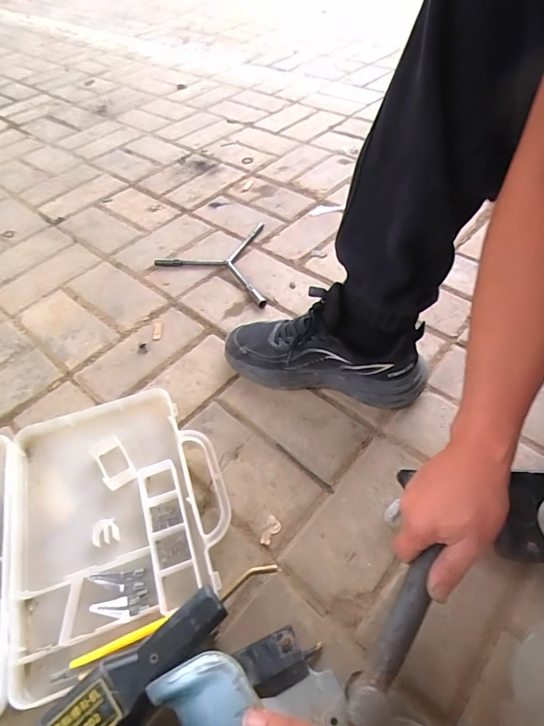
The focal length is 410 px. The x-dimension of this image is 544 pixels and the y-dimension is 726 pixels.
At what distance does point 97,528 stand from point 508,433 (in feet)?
1.352

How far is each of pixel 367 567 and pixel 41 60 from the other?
6.136ft

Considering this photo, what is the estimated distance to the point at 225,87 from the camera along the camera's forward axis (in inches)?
49.56

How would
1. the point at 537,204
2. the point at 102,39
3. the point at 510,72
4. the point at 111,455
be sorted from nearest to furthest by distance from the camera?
the point at 537,204, the point at 510,72, the point at 111,455, the point at 102,39

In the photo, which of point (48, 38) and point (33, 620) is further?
point (48, 38)

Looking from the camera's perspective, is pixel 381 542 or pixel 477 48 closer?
pixel 477 48

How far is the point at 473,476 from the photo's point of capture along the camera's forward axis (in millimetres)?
333

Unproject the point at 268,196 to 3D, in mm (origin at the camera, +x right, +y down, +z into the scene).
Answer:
(-7, -352, 878)

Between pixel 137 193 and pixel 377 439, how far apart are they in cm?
74.6

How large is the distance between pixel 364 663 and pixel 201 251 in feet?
2.159

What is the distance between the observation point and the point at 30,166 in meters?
1.031

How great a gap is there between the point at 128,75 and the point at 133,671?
162.3 cm

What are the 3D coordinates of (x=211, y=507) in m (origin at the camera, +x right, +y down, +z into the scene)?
(-0.070, 0.166, 0.477)

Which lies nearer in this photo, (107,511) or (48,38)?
(107,511)

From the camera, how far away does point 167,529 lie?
43.6 centimetres

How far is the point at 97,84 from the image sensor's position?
4.388ft

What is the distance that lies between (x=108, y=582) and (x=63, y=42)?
1.871 metres

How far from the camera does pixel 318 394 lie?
1.852 feet

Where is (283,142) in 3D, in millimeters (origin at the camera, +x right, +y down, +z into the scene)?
(28, -554, 1044)

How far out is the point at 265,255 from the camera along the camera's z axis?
767 mm

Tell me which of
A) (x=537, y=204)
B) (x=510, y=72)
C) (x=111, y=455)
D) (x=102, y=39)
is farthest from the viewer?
(x=102, y=39)

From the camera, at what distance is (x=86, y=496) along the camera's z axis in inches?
18.92

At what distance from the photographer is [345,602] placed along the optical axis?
406 millimetres
